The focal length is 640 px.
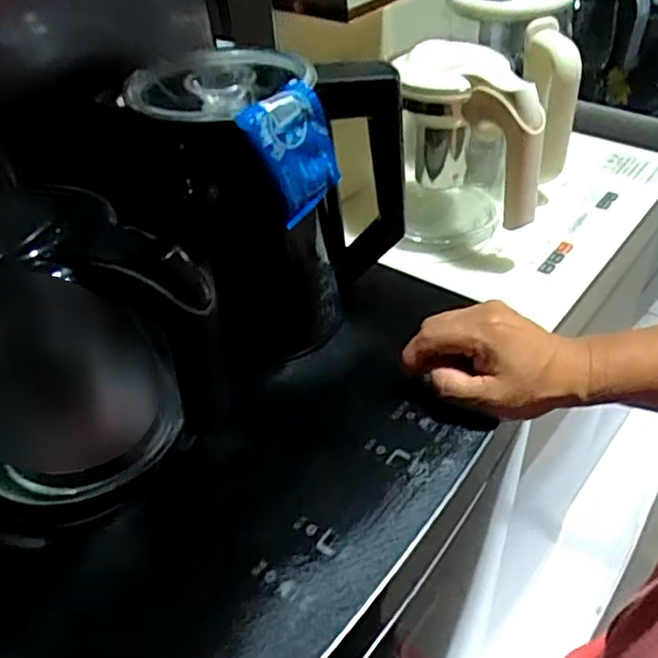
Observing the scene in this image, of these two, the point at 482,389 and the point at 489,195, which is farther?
the point at 489,195

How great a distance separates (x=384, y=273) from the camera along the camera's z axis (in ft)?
1.735

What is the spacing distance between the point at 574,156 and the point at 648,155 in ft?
0.340

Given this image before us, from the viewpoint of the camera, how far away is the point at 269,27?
549 mm

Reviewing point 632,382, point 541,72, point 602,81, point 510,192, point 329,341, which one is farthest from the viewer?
point 602,81

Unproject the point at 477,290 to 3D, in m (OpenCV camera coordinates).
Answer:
(0.143, -0.036, 0.609)

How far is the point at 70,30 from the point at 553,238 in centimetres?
45.8

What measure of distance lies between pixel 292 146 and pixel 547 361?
8.03 inches

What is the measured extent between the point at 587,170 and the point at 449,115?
0.875 ft

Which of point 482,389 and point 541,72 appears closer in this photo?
point 482,389

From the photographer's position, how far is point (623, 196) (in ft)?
2.284

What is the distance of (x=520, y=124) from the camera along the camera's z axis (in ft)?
1.696

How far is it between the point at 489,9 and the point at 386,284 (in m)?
0.318

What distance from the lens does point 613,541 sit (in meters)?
1.297

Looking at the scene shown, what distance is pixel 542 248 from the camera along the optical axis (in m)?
0.617

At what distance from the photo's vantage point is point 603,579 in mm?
1295

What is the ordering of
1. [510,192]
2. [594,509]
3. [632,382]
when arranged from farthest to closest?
1. [594,509]
2. [510,192]
3. [632,382]

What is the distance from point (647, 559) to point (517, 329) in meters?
1.167

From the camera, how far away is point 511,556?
4.143 ft

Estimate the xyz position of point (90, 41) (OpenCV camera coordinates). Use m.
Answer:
(-0.181, -0.219, 0.499)

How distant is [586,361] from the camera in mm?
399

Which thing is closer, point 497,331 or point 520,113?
point 497,331

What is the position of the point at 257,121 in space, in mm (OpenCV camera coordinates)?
(-39, -115, 358)
